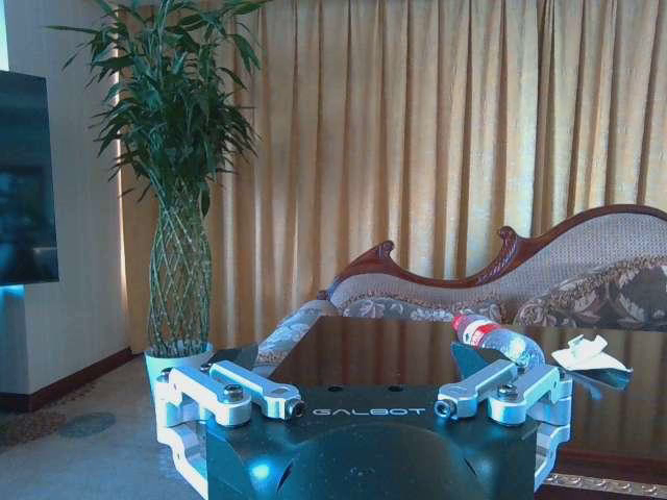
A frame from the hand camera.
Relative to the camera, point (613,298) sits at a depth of 63.5 inches.
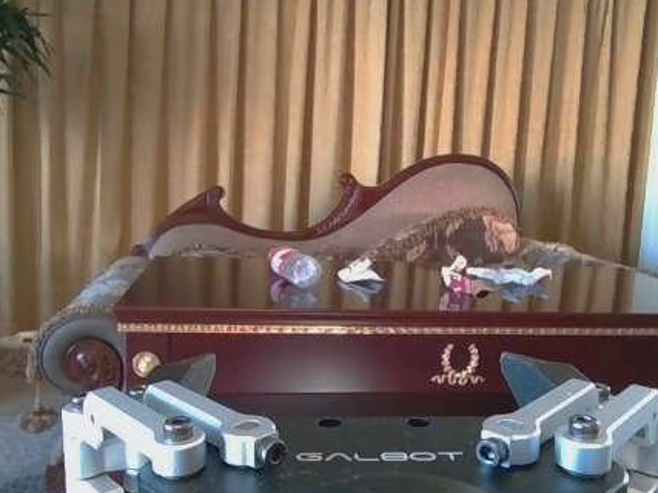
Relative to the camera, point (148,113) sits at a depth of 117.7 inches.
